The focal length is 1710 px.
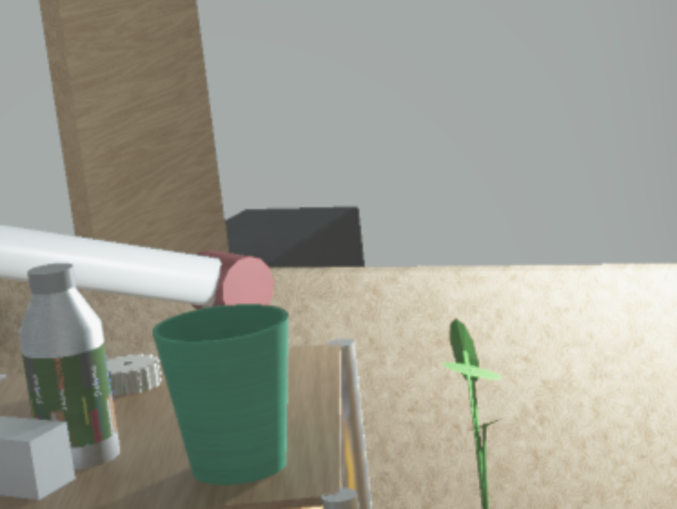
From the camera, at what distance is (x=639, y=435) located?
5.563 feet

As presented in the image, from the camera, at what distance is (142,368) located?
1.24 meters

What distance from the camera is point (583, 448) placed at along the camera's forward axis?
1.72 m

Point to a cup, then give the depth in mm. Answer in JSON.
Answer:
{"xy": [229, 388], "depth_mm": 1008}

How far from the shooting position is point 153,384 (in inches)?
49.11

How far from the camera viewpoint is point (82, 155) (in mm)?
2543

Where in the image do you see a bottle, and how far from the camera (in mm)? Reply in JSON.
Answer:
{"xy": [68, 364], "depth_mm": 1071}

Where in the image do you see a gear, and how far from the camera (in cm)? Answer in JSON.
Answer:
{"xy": [133, 373], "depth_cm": 123.4}
